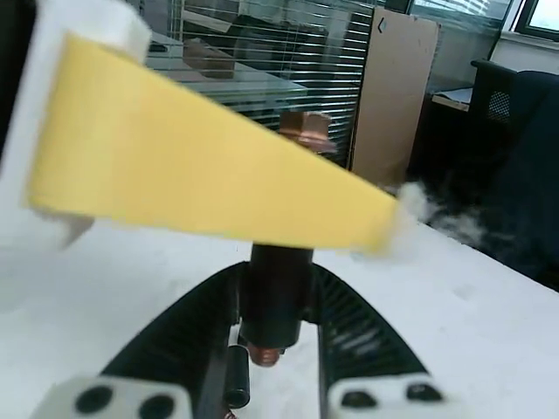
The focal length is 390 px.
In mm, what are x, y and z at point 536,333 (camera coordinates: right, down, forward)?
(208, 103, 331)

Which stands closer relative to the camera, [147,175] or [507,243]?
[147,175]

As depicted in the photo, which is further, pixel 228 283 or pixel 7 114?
pixel 228 283

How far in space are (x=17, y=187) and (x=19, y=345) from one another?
23.2 cm

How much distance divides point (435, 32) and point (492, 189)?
871 mm

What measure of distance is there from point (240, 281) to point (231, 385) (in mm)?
138

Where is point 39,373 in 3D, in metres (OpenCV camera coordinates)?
(-0.142, 0.094, 0.225)

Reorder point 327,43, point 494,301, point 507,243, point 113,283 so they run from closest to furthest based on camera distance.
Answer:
point 113,283 → point 494,301 → point 507,243 → point 327,43

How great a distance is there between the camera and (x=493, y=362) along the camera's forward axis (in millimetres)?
291

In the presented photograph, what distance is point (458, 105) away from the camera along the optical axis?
4.470 feet

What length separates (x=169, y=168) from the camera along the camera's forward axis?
0.232 ft

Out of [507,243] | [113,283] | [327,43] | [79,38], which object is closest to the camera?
[79,38]

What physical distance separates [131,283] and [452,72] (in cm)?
151.0

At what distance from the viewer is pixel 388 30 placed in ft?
3.416

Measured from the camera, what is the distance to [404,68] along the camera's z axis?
1171 mm

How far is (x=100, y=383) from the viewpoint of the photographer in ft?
0.244

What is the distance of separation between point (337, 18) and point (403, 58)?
244mm

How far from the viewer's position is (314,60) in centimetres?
104.4

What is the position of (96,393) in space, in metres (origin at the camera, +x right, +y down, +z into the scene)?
(-0.035, 0.034, 0.073)

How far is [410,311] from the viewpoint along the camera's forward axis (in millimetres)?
327

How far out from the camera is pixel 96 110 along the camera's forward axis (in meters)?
0.060

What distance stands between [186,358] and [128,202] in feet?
0.125

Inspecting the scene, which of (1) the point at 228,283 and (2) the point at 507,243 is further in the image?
(2) the point at 507,243
